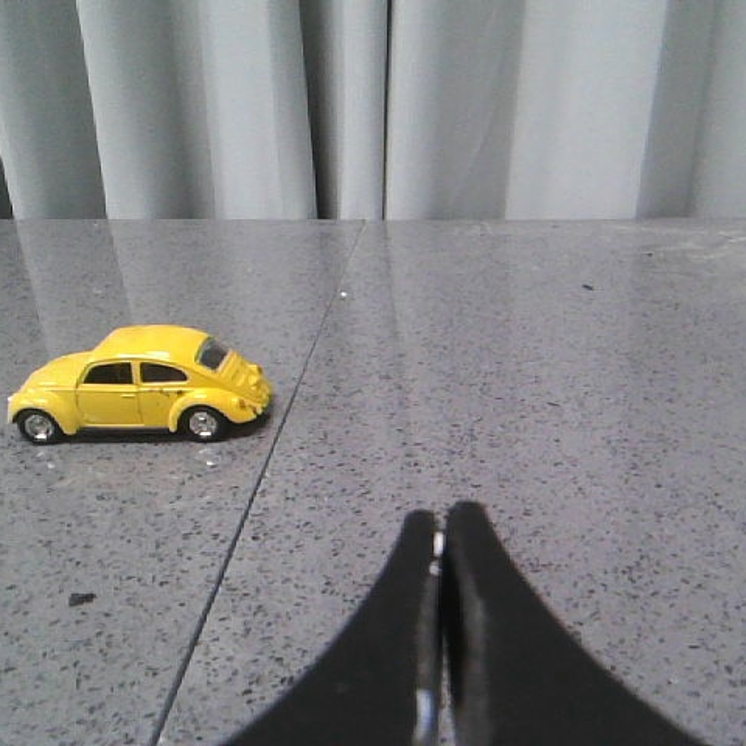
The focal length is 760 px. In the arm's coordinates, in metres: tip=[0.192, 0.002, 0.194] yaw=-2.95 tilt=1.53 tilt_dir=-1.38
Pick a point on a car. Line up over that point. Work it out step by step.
Car: pixel (142, 383)
Spot straight below the gripper: below the image
Offset right in the image ≈ -0.131 m
Offset up in the image ≈ 0.193 m
Image right, in the arm's axes = (cos(yaw), sin(yaw)) = (cos(-2.95), sin(-2.95)) = (-0.982, -0.190)
Image up, in the arm's axes = (-sin(yaw), cos(yaw)) = (0.190, -0.982)
Move = offset right × image right + offset up × image up = -0.131 × (-0.982, -0.190) + 0.193 × (0.190, -0.982) = (0.165, -0.165) m
New position = tip + move = (0.192, 0.002) + (0.165, -0.165) = (0.357, -0.163) m
Length of the move = √(0.165² + (-0.165)²) = 0.233 m
Lined up to begin with (within 0.02 m)? 0.233 ≥ 0.02, so no
